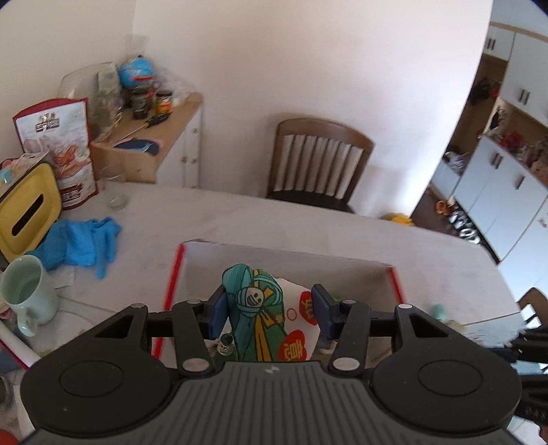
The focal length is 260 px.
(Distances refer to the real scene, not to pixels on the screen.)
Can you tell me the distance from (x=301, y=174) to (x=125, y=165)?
843mm

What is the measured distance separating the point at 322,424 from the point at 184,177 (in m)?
0.953

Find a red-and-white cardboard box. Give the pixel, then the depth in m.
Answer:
(343, 264), 0.325 m

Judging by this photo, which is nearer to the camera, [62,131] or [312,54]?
[62,131]

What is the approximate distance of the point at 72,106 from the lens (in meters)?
0.320

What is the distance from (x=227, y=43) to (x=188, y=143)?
45.7 cm

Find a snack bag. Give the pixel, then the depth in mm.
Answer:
(58, 144), 340 mm

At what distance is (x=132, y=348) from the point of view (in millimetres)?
61

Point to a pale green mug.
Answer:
(24, 294)

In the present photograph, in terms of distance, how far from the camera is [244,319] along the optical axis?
0.428 feet

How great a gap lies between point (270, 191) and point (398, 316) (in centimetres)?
113.6

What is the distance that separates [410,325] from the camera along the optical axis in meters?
0.076

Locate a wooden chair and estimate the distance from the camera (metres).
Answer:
(319, 161), 1.164 metres

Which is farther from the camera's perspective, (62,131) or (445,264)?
(445,264)

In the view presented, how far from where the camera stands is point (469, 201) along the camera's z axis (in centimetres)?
208.6

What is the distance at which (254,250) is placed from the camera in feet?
1.013

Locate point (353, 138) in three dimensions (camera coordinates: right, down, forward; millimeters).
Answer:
(368, -398, 1054)

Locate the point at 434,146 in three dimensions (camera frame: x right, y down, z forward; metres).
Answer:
(0.905, -0.453, 1.166)

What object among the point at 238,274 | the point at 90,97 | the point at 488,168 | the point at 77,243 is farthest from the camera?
the point at 488,168

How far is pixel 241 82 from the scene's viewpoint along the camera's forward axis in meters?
0.954

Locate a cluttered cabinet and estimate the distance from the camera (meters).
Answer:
[154,137], 0.663 meters

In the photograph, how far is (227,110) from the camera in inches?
40.83

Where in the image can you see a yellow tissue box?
(27, 216)
